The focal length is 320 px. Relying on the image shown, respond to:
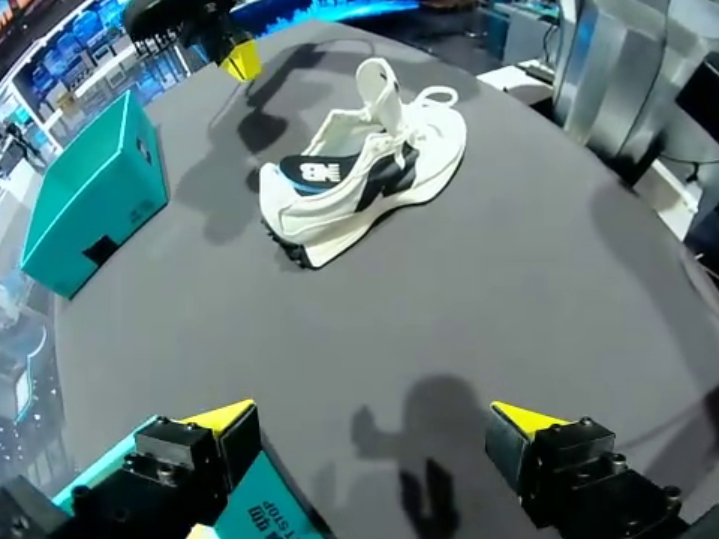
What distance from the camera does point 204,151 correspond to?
1.715 ft

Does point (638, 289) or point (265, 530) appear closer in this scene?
point (265, 530)

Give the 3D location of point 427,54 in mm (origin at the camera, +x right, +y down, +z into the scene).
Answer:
(137, -483, 577)

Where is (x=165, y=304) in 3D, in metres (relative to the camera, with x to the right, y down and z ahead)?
(-0.269, 0.043, 0.377)

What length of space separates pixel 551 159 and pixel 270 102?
52.4 cm

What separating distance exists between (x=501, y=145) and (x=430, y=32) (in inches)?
110.53

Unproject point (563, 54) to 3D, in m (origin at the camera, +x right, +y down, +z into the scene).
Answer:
(0.507, -0.582, 0.554)

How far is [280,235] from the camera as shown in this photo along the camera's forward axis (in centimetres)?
32.1

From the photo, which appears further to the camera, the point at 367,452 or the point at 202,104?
the point at 202,104

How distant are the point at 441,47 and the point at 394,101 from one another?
8.428ft

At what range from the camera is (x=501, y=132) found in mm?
425

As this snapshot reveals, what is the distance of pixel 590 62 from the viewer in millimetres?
450

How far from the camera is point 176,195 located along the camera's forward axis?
47.9 cm

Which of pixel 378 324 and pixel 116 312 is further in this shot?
pixel 116 312

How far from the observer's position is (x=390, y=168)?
0.32 meters

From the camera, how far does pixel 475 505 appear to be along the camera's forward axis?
21.9cm

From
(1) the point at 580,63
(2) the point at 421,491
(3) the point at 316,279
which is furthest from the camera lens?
(1) the point at 580,63

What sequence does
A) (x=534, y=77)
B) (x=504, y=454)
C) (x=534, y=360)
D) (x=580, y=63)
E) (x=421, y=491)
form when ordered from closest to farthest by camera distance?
(x=504, y=454), (x=421, y=491), (x=534, y=360), (x=580, y=63), (x=534, y=77)

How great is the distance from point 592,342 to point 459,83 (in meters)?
0.50

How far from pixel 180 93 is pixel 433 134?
0.81 meters

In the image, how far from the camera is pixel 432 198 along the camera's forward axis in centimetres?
38.2

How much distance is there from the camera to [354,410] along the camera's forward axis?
28.2cm

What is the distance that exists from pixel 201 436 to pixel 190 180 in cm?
53.6
